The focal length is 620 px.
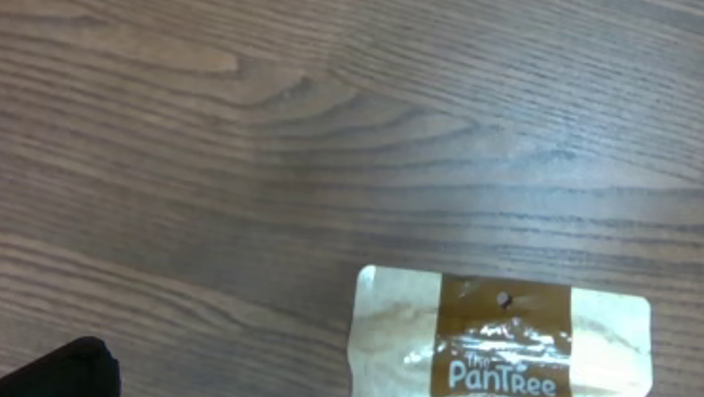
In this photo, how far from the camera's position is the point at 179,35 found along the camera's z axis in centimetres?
34.4

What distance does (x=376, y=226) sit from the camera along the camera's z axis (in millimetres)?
333

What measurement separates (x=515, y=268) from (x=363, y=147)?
104 millimetres

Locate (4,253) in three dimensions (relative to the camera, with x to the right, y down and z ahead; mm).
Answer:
(-181, 28, 354)

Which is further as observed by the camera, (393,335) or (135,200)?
(135,200)

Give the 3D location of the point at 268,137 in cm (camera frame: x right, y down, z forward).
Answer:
(-4.3, -3.3, 33.9)

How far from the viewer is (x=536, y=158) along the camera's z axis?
0.323m

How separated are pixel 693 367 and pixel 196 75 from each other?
12.23 inches

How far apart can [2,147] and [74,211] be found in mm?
52

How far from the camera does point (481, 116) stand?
326 mm

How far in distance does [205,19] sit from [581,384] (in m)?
0.276

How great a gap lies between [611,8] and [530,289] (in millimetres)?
160

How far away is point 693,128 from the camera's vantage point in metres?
0.313

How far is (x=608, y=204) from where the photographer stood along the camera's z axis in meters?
0.319

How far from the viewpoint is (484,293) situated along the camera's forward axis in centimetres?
32.3

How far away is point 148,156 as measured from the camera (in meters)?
0.346

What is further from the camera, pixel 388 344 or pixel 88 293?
pixel 88 293

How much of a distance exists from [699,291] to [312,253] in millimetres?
210

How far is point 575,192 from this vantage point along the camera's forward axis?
12.63 inches

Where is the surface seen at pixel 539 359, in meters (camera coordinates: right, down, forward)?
(0.096, 0.083, 0.310)

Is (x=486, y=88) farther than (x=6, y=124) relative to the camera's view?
No
